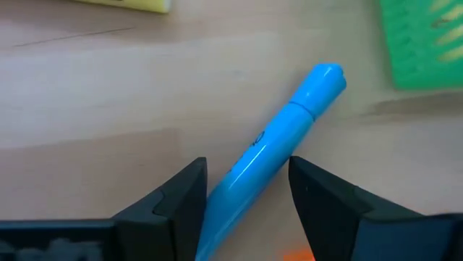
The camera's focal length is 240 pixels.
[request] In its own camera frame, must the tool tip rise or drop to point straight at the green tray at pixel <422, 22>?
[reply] up
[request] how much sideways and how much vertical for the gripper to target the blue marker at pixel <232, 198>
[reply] left 0.009 m / down 0.006 m
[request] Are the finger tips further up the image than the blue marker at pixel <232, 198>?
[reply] yes
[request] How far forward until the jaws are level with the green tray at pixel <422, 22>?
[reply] 0.020 m
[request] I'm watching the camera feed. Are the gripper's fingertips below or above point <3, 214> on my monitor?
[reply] above
